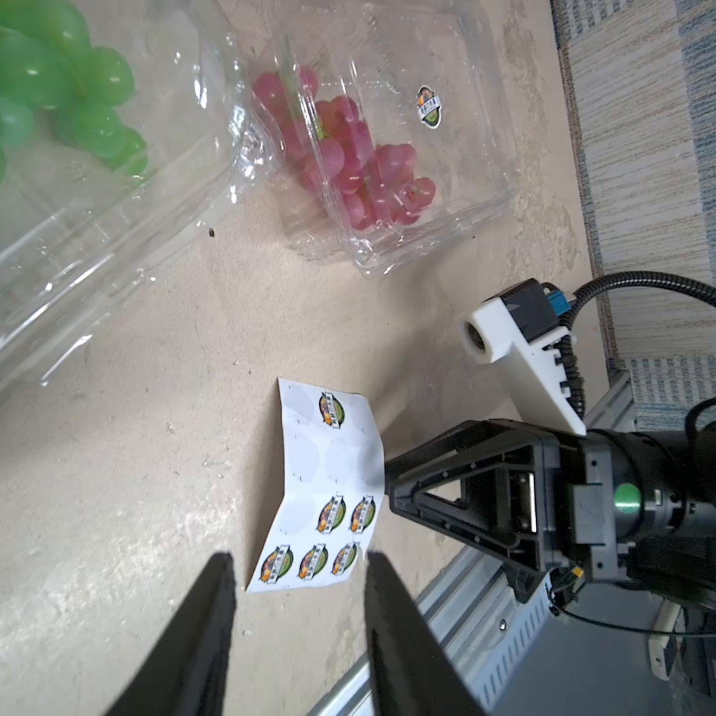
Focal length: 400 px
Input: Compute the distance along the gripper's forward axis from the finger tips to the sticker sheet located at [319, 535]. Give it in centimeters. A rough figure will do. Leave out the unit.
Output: 10
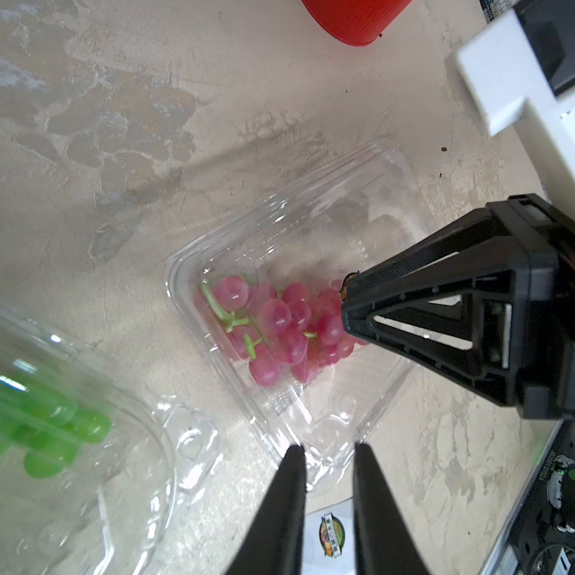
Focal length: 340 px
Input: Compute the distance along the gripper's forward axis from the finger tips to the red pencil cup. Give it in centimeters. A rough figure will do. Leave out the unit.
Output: 28
